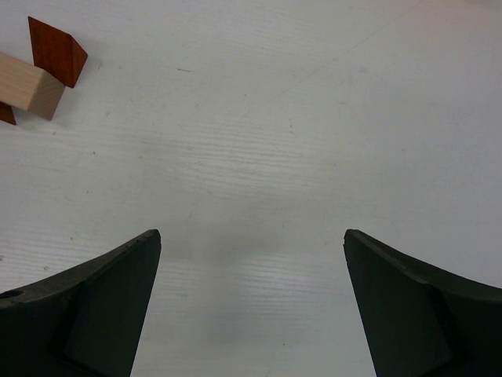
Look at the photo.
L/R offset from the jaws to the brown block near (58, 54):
5.4 inches left
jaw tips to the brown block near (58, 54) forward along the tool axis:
5.0 inches
